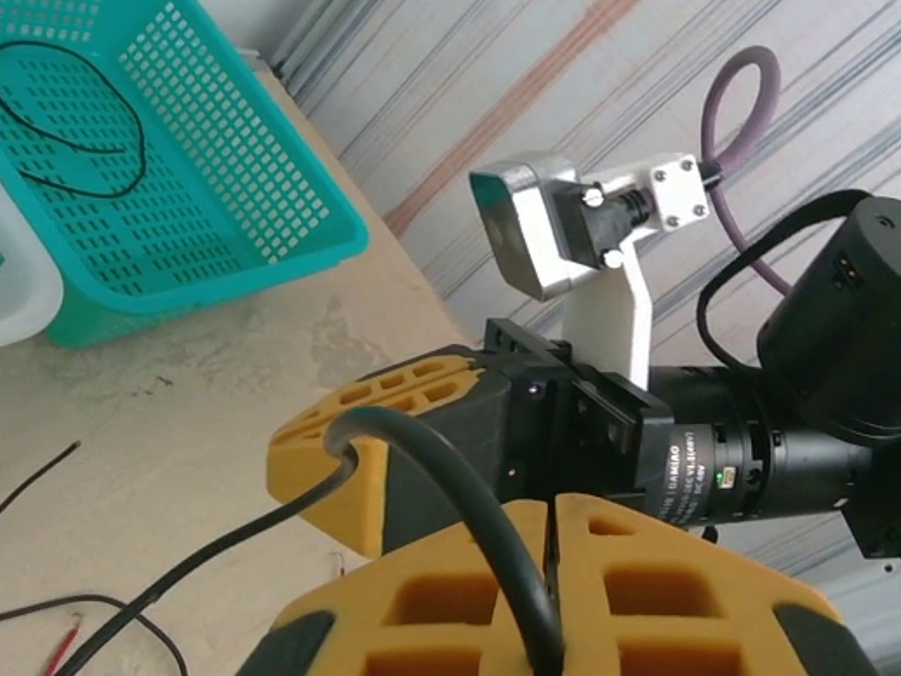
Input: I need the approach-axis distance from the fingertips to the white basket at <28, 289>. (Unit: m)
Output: Along the gripper's pointing direction, the white basket at <28, 289> lies ahead of the fingertips by 0.242 m.
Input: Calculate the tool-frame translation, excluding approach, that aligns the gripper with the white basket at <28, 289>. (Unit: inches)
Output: The in-plane displacement from the gripper axis to the white basket at <28, 289> amounts to 10.7 in to the left and 3.5 in down.
